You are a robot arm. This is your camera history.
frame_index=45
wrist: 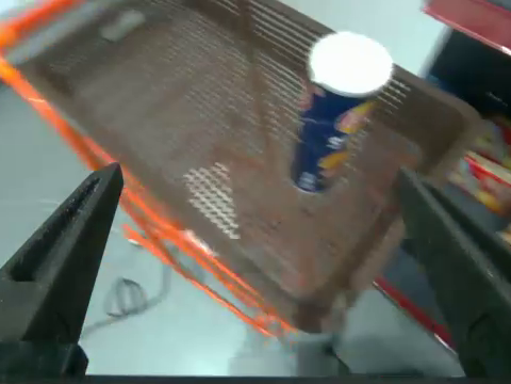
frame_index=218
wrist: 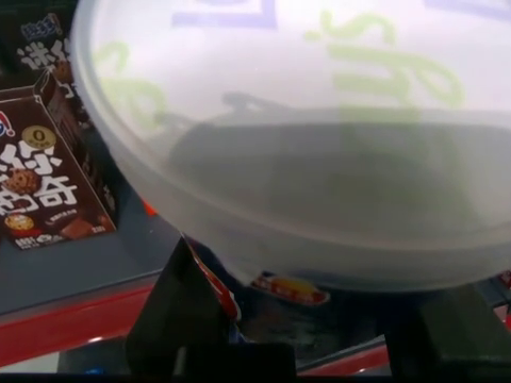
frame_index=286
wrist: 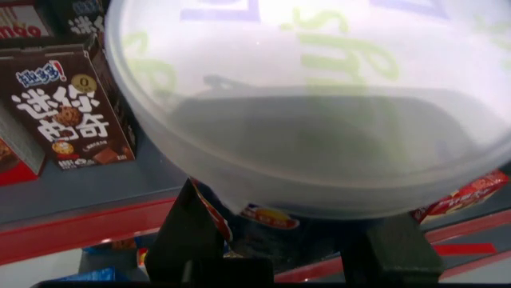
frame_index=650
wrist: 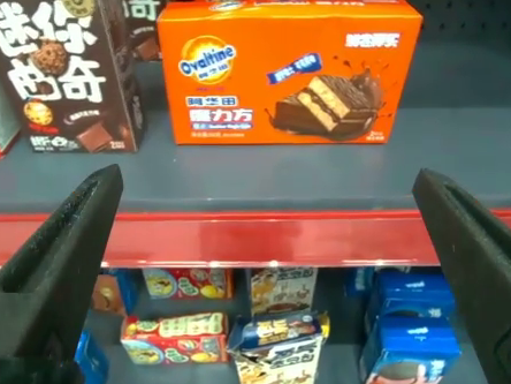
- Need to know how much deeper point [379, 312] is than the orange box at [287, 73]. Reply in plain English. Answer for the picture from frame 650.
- I'd say 0.278 meters.
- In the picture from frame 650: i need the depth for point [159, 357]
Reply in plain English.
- Approximately 0.555 meters.
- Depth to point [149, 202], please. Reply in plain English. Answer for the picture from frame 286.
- The camera is 0.302 meters from point [149, 202].
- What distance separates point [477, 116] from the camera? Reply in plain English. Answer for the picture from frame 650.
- I'd estimate 0.354 meters.
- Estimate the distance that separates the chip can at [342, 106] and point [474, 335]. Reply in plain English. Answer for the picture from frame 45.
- ~0.284 meters
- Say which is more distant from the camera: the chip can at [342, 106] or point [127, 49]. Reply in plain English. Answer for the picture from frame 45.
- Point [127, 49] lies farther out.
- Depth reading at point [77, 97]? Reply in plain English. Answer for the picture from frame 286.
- Estimated at 0.257 meters.
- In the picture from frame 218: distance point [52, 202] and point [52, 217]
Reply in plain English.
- I'd say 0.019 meters.
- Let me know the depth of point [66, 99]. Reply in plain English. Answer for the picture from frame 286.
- About 0.256 meters from the camera.
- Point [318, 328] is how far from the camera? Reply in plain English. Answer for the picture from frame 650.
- Around 0.466 meters.
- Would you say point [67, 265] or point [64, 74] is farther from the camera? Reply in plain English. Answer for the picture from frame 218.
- Point [64, 74], it's more distant.
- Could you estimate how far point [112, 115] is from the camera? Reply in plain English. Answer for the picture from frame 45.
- Looks like 0.580 meters.
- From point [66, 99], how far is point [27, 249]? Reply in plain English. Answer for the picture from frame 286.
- Around 0.174 meters, point to point.
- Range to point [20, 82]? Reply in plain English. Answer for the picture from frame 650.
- That's 0.266 meters.
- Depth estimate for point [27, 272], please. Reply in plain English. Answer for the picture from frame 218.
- Its depth is about 0.321 meters.
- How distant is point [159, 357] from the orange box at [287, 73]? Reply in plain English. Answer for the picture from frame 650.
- Looks like 0.467 meters.
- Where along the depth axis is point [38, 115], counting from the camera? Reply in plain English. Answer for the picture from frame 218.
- Maybe 0.243 meters.
